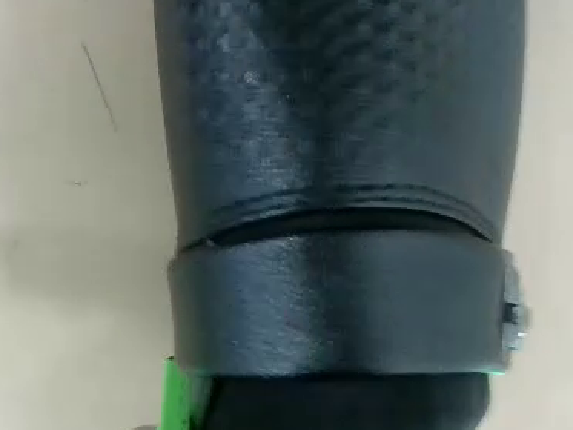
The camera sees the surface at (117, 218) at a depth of 16.6 centimeters.
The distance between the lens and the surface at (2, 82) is 14.1 centimeters.
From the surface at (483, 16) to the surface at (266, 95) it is 4.7 centimeters.
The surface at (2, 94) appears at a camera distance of 14.2 centimeters.
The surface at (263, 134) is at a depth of 8.8 centimeters.
